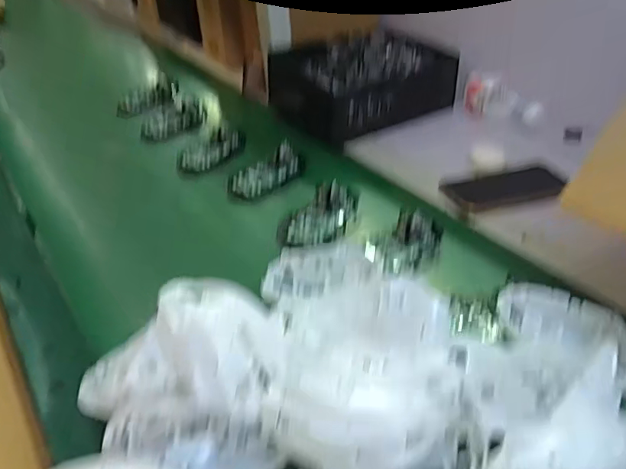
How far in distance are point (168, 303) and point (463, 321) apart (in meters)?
0.245

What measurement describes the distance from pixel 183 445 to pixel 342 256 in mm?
222

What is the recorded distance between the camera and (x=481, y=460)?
12.82 inches

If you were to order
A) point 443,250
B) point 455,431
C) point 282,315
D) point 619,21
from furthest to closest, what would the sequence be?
point 619,21
point 443,250
point 282,315
point 455,431

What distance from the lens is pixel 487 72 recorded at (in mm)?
781

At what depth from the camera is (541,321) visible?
1.428 ft

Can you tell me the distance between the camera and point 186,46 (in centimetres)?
116.7

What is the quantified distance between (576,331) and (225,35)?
81.2 centimetres

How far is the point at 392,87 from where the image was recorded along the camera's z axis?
0.760m

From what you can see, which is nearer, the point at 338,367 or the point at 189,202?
the point at 338,367

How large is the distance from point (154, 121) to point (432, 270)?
524mm

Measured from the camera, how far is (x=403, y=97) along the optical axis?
2.568 ft

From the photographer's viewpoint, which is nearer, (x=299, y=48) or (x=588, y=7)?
(x=588, y=7)

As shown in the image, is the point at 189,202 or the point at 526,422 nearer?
the point at 526,422

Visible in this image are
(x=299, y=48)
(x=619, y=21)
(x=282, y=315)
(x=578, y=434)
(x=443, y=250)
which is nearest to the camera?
(x=578, y=434)

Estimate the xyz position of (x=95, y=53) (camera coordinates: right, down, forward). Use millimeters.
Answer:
(-958, -802, 2418)

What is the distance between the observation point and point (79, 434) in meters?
0.428

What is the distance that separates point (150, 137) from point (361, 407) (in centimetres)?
63.4

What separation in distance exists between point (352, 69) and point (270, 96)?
0.133 meters

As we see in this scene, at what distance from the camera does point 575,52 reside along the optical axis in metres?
0.685

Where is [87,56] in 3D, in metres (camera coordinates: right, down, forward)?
(-0.992, -0.786, 2.411)

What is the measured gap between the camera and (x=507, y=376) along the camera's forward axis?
38.1cm

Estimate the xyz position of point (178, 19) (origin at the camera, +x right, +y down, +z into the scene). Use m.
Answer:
(-0.297, -0.476, 1.207)
